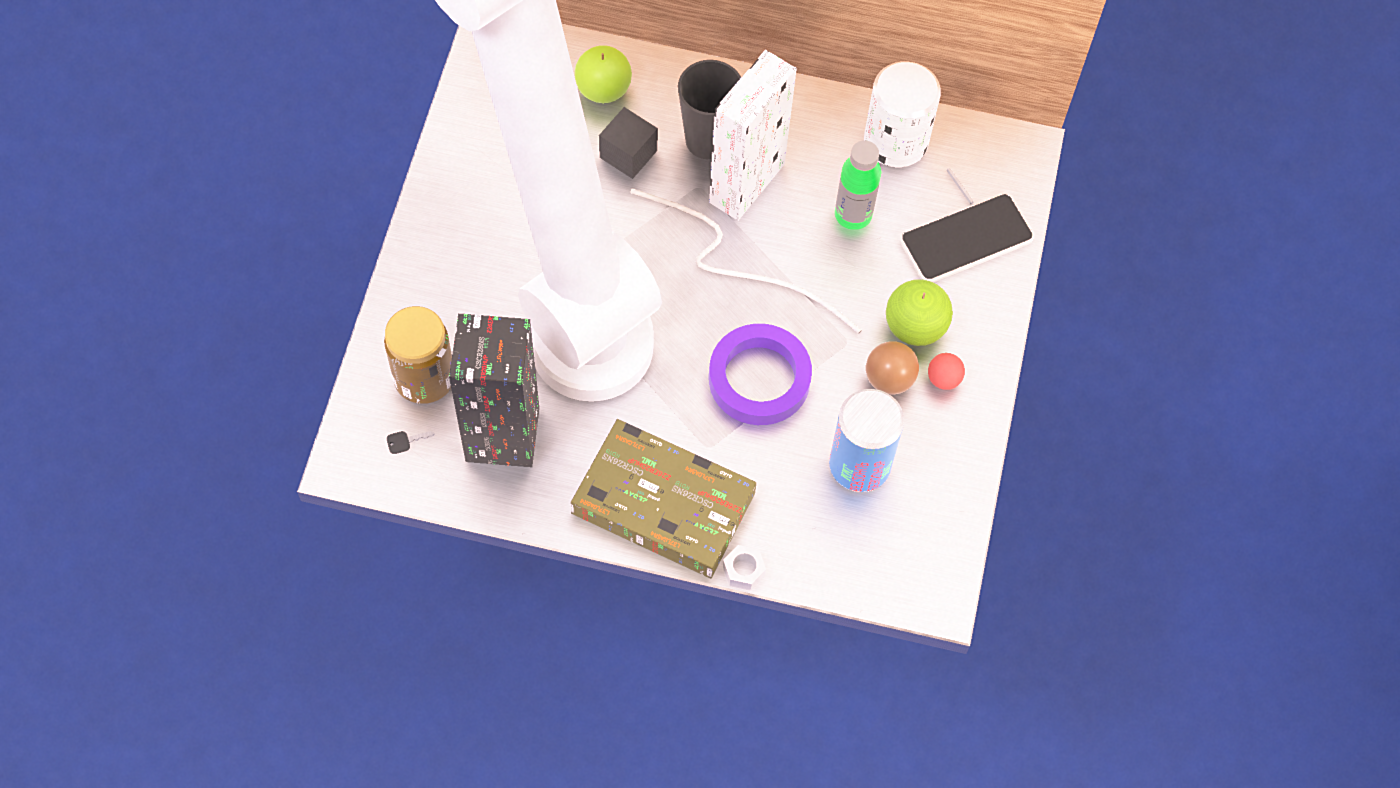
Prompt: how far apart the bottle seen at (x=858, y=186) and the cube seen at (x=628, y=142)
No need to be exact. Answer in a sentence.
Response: The distance separating the bottle seen at (x=858, y=186) and the cube seen at (x=628, y=142) is roughly 1 foot.

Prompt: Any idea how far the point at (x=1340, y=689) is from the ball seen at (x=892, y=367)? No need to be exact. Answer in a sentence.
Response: The distance separating the point at (x=1340, y=689) and the ball seen at (x=892, y=367) is roughly 3 feet.

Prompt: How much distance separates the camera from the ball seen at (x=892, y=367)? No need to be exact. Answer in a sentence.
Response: Looking through the camera, the ball seen at (x=892, y=367) is about 7 feet away.

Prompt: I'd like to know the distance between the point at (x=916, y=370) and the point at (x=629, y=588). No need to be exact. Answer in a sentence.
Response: Measured in 3D, the distance from the point at (x=916, y=370) to the point at (x=629, y=588) is 3 feet.

